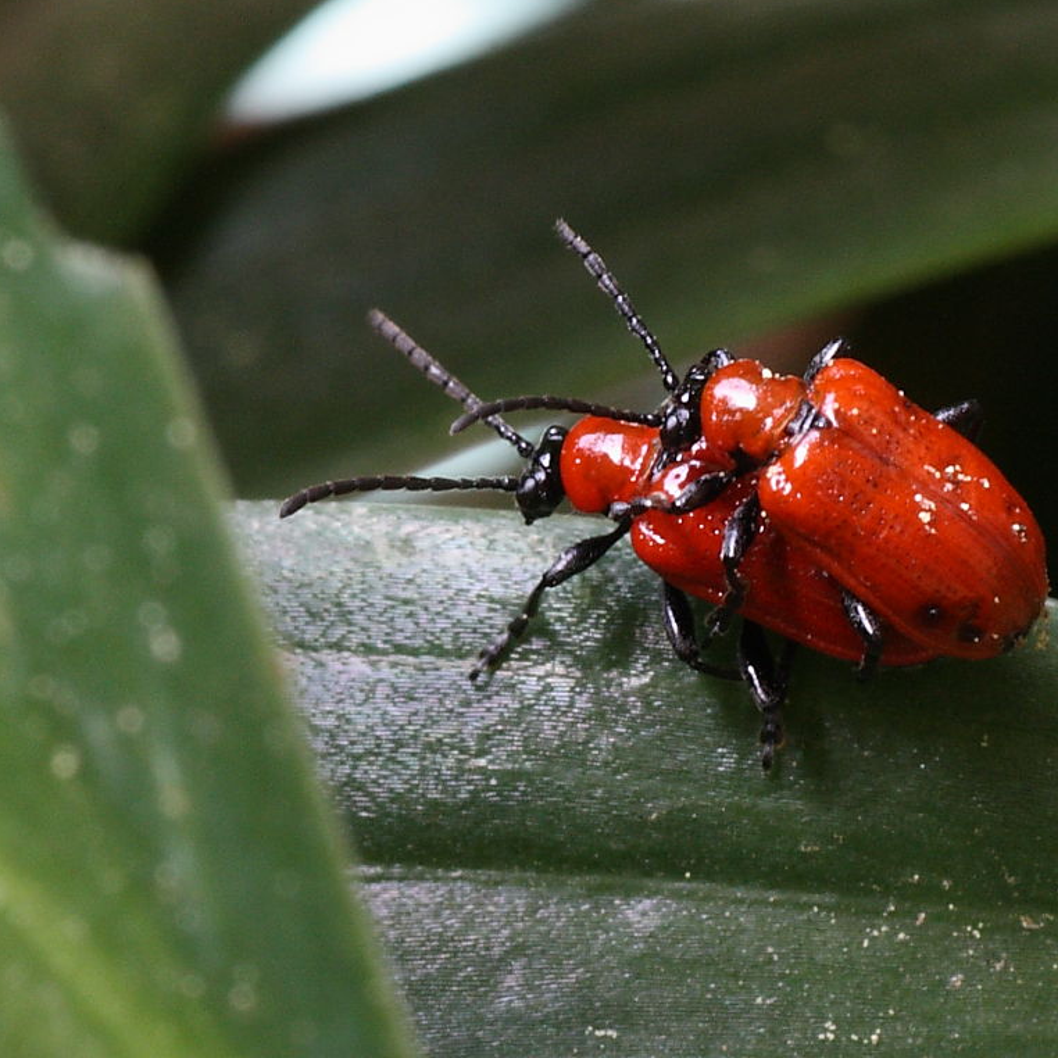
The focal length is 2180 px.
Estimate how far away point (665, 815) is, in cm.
3.2
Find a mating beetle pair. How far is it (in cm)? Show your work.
Position in the image: (767, 508)
Edge pixels: (293, 496), (1040, 575)
Apparent size = sqrt((1040 - 293)^2 + (575 - 496)^2) = 751 px
Physical size: about 1.3 cm
Distance from the camera = focal length * physical size / apparent size = 2180 * 1.3 / 751 = 3.8 cm
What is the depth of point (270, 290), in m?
0.046
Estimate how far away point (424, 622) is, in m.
0.034
